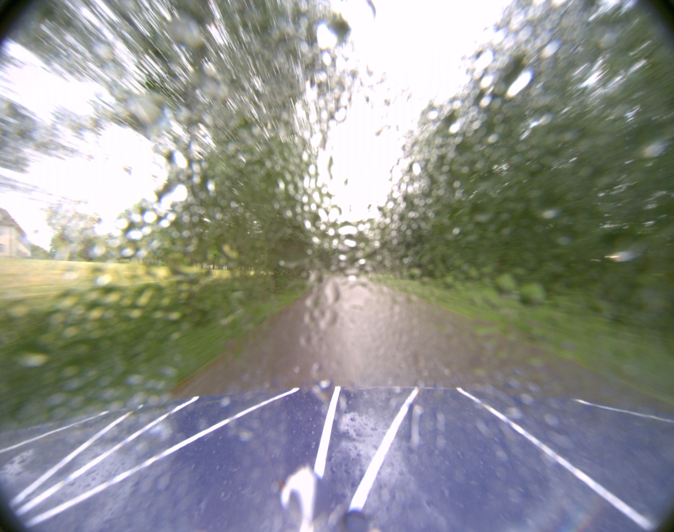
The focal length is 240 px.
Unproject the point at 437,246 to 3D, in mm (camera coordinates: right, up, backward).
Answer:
(9143, 2011, -21887)

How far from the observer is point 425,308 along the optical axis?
9436 millimetres

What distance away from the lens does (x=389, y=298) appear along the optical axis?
12.4 m

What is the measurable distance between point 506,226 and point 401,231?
507 inches

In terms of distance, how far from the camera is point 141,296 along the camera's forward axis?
755 centimetres

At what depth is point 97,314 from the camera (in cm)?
541

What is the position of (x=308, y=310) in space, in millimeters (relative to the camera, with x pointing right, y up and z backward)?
(-1184, -1647, -9424)

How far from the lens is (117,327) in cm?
532

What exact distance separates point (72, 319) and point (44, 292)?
809 centimetres

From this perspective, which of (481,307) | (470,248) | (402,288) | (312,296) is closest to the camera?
(481,307)

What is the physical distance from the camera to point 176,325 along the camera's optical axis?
20.5 ft

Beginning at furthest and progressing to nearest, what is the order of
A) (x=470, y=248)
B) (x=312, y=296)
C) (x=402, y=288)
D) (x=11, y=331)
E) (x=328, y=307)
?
(x=470, y=248), (x=402, y=288), (x=312, y=296), (x=328, y=307), (x=11, y=331)

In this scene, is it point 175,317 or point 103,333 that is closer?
point 103,333

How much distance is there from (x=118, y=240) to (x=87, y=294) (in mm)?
70131

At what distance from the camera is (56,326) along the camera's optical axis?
5.05 m

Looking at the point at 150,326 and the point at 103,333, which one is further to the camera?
the point at 150,326

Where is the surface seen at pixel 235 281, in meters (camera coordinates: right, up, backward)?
(-6.50, -0.84, -14.94)

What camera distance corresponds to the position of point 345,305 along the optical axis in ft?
33.6

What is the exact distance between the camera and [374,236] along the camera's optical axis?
1617 inches

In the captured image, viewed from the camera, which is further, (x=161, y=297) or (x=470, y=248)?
(x=470, y=248)

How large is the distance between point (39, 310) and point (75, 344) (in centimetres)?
334

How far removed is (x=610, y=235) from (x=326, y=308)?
11333 mm

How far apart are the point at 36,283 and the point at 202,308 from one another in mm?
11731
